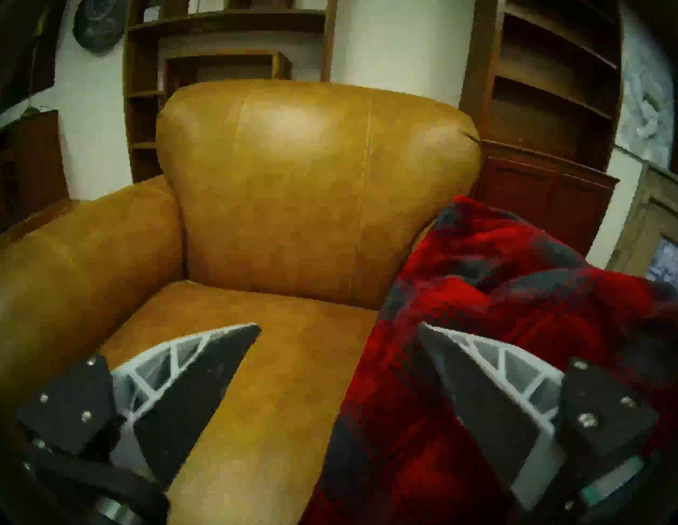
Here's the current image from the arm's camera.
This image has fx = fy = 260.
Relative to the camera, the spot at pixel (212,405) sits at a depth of eighty-two millimetres.
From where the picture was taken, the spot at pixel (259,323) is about four hundred twenty-eight millimetres away.
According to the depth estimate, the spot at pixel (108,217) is four hundred thirty-one millimetres from the camera.
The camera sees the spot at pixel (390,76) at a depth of one thousand three hundred twenty-eight millimetres.
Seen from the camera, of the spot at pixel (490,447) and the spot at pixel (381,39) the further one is the spot at pixel (381,39).
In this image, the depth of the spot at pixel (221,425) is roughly two hundred seventy-seven millimetres.
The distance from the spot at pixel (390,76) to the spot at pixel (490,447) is one thousand six hundred eighty millimetres.
